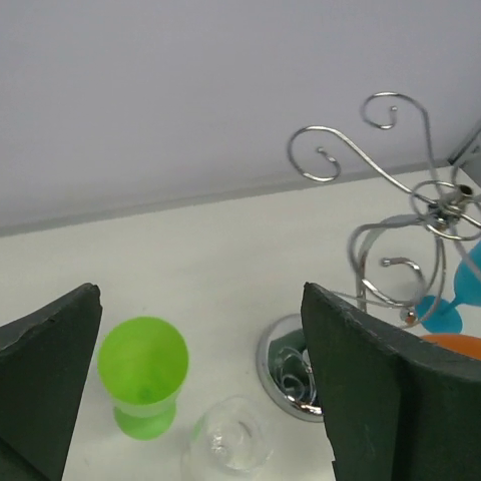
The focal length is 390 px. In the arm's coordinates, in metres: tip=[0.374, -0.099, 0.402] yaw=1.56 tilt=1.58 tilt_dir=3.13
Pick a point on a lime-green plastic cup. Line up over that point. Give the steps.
Lime-green plastic cup: pixel (142, 363)
Where the gripper would land: (162, 477)
Gap right in the picture ≈ -0.032 m
Gap up in the picture ≈ 0.094 m
Picture right, in the arm's axes = (cos(yaw), sin(yaw)) = (cos(1.56), sin(1.56)) = (0.011, 1.000)
Picture up, in the arm's axes = (-sin(yaw), cos(yaw)) = (-1.000, 0.011)
Move = gap right × picture right + gap up × picture up = -0.032 × (0.011, 1.000) + 0.094 × (-1.000, 0.011) = (-0.094, -0.031) m
New position = tip + move = (0.374, -0.099) + (-0.094, -0.031) = (0.280, -0.130) m
Length of the move = √((-0.094)² + (-0.031)²) = 0.099 m
Lined up before moving (within 0.02 m)? 0.099 ≥ 0.02, so no
